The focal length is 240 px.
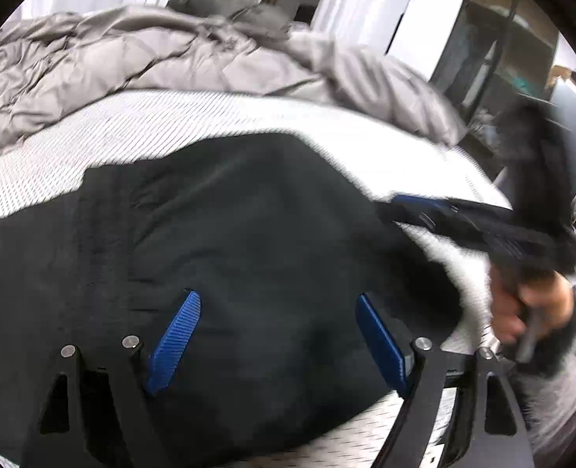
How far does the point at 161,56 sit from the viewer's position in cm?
41.7

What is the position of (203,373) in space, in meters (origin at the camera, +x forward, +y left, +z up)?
(0.135, 0.056, -0.095)

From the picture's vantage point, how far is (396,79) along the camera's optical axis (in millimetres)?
609

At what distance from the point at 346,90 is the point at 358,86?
0.142 ft

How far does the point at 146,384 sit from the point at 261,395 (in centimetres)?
10.0

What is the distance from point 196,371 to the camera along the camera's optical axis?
0.133m

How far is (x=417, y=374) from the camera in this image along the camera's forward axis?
66 millimetres

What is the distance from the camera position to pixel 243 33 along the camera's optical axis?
20.63 inches

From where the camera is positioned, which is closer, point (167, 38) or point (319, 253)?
point (319, 253)

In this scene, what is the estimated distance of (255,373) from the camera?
0.145 metres

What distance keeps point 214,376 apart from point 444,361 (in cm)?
13.7

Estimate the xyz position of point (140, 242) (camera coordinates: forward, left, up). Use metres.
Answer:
(0.187, 0.134, -0.008)

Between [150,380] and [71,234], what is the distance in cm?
20.5

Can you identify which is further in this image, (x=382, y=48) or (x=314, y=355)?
(x=382, y=48)

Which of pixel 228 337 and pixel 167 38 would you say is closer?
pixel 228 337

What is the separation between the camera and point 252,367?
0.484ft

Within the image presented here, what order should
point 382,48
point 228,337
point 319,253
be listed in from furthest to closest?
point 382,48 → point 319,253 → point 228,337

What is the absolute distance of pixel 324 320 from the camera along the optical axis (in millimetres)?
188

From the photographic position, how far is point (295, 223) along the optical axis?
249 millimetres

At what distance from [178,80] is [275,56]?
0.934ft

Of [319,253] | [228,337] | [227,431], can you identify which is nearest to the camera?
[227,431]

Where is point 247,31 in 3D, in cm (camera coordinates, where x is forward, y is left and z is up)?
(52.0, 11.5, 61.7)

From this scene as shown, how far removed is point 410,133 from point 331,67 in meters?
0.345
